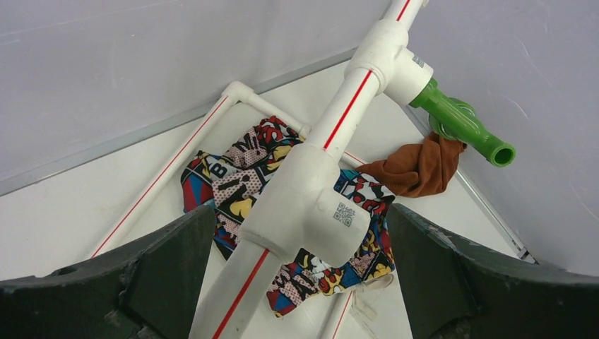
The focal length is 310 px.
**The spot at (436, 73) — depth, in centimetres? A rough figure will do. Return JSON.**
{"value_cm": 73}

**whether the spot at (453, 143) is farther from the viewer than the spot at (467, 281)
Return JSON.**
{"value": true}

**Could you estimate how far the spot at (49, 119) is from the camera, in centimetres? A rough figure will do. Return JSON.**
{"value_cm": 43}

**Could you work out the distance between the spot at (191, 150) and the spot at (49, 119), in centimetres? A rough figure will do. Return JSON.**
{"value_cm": 20}

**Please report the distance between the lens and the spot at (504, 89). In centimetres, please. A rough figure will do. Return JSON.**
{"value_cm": 62}

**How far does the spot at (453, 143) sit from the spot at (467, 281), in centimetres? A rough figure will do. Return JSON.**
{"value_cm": 70}

